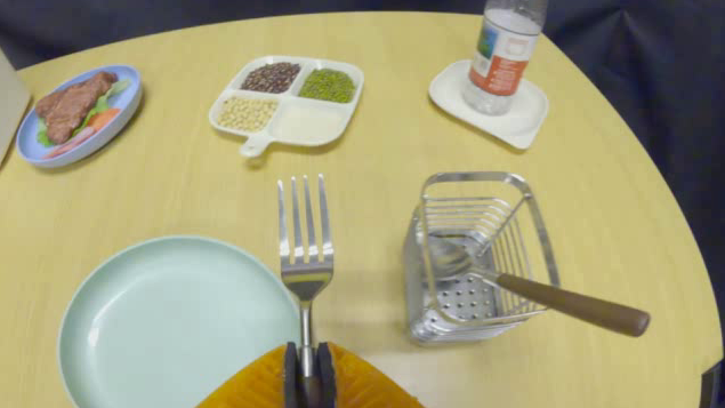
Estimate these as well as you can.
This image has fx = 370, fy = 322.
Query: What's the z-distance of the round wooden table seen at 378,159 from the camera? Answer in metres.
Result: 0.358 metres
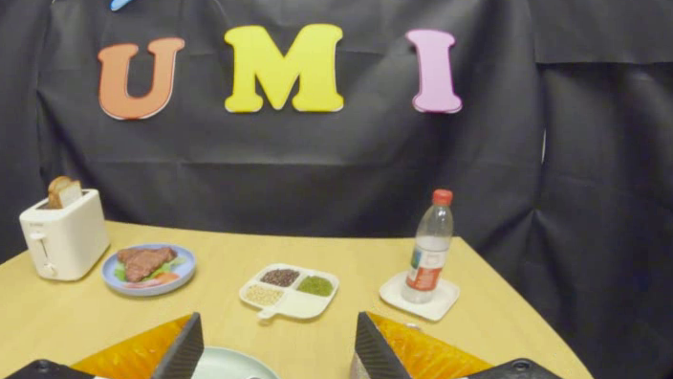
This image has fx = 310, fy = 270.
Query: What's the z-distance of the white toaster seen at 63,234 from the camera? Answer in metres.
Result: 0.396 metres
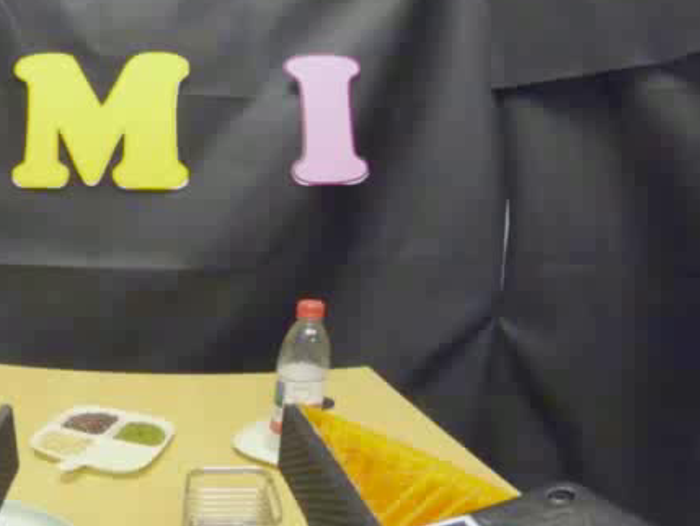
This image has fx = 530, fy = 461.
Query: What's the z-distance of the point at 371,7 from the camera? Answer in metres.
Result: 1.050 metres
